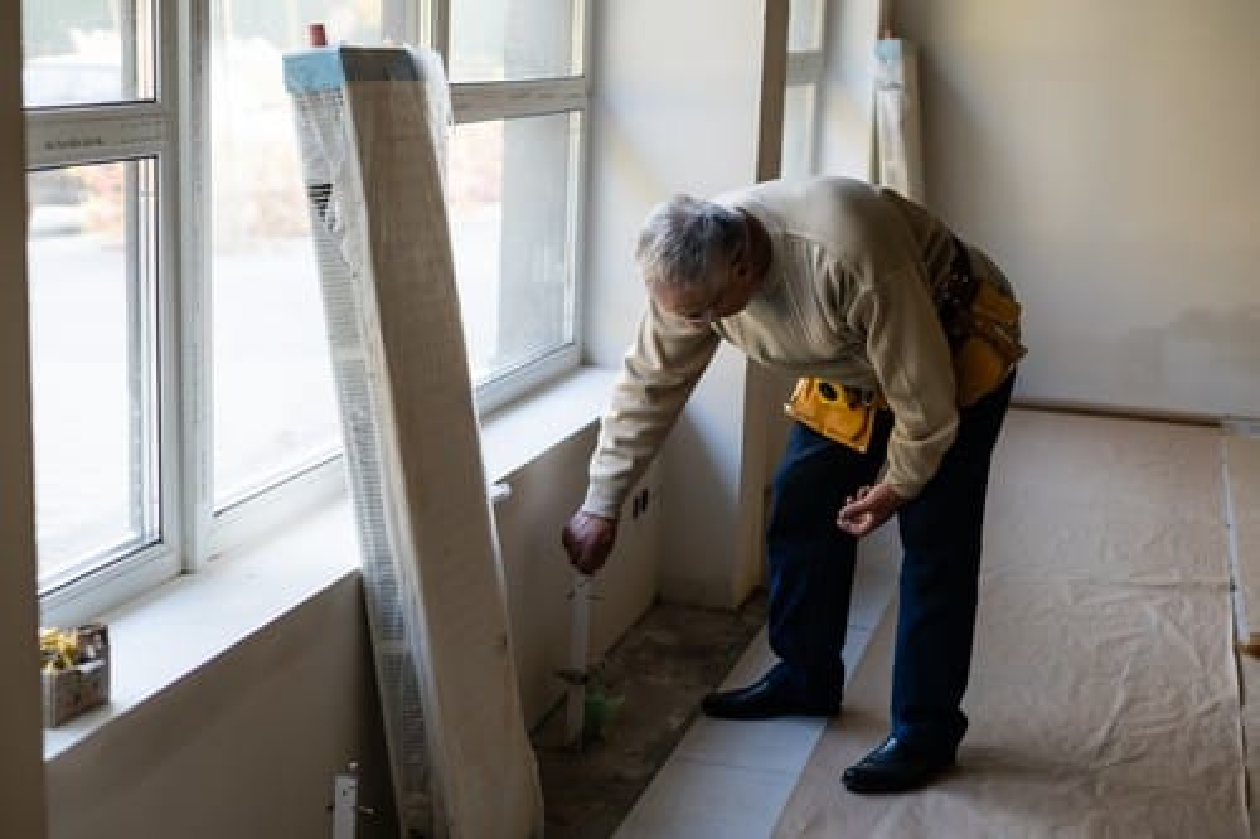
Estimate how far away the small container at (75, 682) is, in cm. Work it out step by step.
Edges: (56, 628), (56, 727)
True span ≈ 11.7 cm
Span in the image = 727 − 628 = 99 px
Focal length ≈ 1660 px
Distance from the camera = focal length × true span / span in the image = 1660 × 11.7 / 99 = 196.2 cm
